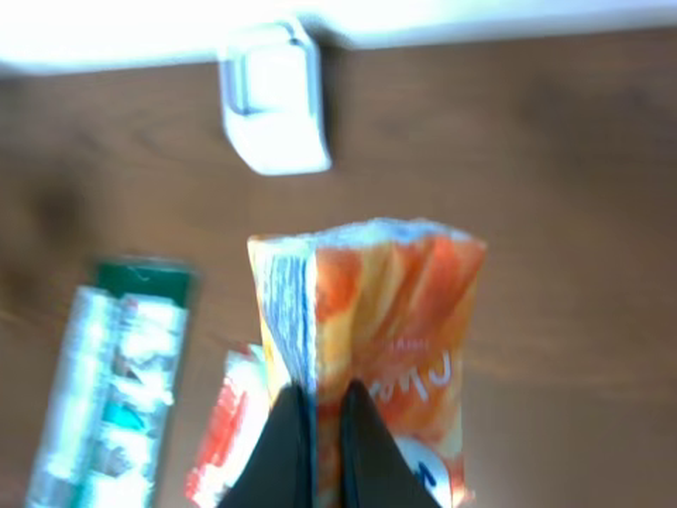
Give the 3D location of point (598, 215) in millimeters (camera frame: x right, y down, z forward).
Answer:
(237, -36, 427)

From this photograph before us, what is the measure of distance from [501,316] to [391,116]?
236 mm

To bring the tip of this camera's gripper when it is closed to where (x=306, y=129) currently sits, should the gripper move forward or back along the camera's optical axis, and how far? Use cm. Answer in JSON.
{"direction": "forward", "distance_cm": 34.3}

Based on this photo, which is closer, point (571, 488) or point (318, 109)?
point (571, 488)

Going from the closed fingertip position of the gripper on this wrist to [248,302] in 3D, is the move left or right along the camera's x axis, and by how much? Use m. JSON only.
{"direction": "left", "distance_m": 0.090}

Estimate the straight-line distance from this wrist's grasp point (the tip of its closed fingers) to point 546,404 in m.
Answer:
0.370

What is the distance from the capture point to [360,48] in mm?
524

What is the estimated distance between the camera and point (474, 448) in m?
0.405

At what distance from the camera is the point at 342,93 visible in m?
0.515

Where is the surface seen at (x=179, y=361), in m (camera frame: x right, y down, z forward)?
(-0.170, 0.115, 0.481)

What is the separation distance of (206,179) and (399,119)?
23.0 cm

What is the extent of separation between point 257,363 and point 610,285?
332 millimetres

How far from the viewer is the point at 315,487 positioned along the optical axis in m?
0.064

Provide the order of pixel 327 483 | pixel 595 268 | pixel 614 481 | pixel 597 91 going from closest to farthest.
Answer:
pixel 327 483, pixel 614 481, pixel 595 268, pixel 597 91

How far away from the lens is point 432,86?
493 millimetres

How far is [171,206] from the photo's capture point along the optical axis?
0.530 m

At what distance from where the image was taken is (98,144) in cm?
57.6

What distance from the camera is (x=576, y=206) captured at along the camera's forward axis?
433 millimetres

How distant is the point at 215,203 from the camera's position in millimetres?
518

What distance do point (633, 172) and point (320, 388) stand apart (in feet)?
1.485

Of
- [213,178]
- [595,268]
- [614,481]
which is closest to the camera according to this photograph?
[614,481]

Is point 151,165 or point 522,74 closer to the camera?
point 522,74

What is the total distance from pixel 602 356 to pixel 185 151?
0.483m

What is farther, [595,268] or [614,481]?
[595,268]

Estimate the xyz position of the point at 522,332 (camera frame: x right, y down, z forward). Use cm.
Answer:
(16.4, 7.0, 41.8)

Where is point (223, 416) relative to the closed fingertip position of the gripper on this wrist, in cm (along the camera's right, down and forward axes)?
(-11.0, 12.9, 35.9)

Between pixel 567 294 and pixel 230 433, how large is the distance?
34.2cm
